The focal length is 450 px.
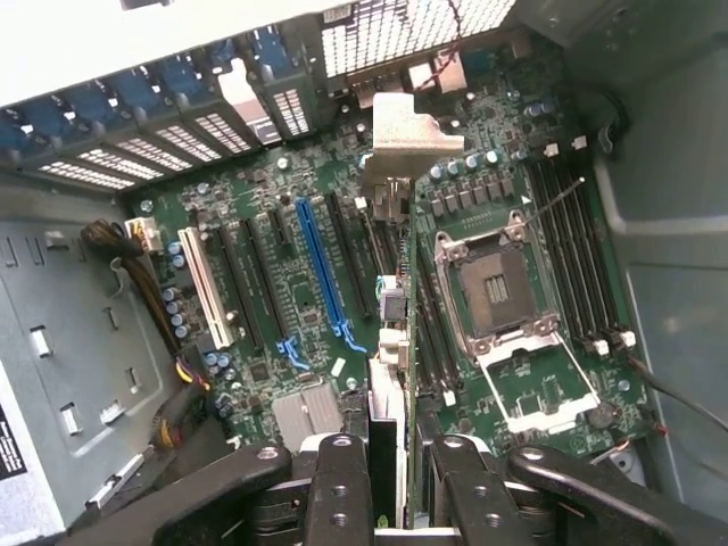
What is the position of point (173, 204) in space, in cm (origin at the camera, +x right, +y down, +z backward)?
(-13.3, -5.3, -31.4)

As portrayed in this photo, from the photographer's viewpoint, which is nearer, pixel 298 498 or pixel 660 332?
pixel 298 498

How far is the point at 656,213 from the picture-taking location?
0.909 ft

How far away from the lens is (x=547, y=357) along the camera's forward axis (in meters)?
0.331

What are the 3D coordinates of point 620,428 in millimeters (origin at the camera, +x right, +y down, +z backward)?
(197, 114, -338)

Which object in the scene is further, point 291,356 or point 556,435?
point 556,435

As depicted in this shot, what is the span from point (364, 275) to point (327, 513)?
24.7cm

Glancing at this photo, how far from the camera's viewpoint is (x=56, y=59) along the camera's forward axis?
0.531 ft

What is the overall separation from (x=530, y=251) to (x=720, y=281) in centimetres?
11.3

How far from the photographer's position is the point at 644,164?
0.275 meters

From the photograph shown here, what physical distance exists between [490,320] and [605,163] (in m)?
0.137

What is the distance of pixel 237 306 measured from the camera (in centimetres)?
31.9

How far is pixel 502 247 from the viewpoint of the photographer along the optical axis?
0.323 meters

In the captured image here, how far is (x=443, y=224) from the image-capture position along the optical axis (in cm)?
32.1

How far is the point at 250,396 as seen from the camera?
1.065ft

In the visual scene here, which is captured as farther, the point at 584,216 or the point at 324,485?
the point at 584,216

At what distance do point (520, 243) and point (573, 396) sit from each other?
0.403ft
